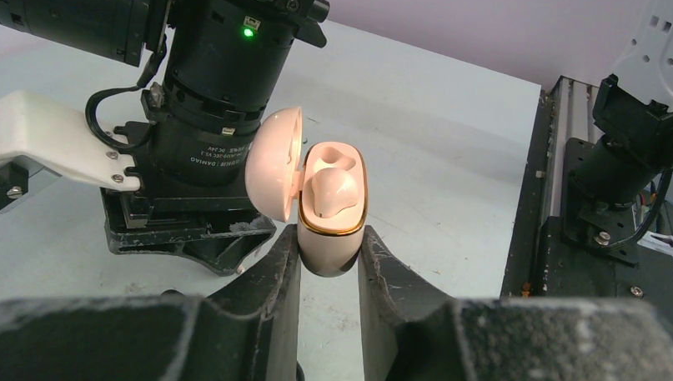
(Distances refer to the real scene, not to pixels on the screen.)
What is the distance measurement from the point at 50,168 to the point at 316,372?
0.664ft

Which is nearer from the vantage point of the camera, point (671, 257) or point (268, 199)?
point (268, 199)

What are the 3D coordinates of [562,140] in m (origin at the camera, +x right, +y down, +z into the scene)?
(0.314, -0.070, 0.492)

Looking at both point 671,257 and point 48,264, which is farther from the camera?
point 671,257

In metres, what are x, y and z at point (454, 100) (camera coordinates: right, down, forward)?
(0.180, -0.137, 0.542)

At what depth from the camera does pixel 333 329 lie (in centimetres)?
27.6

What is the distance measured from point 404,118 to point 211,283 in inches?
12.91

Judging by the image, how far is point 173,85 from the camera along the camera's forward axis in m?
0.18

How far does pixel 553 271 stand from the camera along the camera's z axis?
33.2 cm

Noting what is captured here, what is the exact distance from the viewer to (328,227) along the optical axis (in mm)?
107

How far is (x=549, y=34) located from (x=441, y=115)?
0.28 m

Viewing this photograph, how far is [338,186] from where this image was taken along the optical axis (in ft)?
0.36

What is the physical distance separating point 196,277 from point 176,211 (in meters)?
0.11

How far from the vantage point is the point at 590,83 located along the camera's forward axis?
61.7 centimetres

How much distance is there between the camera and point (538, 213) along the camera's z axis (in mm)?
411

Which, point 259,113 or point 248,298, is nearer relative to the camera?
point 248,298

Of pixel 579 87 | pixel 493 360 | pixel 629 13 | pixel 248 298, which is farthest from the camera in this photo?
pixel 579 87

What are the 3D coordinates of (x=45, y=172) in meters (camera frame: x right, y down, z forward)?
(-0.140, -0.009, 0.172)

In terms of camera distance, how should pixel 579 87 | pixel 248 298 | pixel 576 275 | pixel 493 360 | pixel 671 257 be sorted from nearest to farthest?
1. pixel 493 360
2. pixel 248 298
3. pixel 576 275
4. pixel 671 257
5. pixel 579 87

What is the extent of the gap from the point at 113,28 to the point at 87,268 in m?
0.22

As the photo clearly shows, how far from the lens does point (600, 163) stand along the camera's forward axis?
37.3cm

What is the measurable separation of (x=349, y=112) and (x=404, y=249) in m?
0.23

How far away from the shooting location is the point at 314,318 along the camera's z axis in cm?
28.0
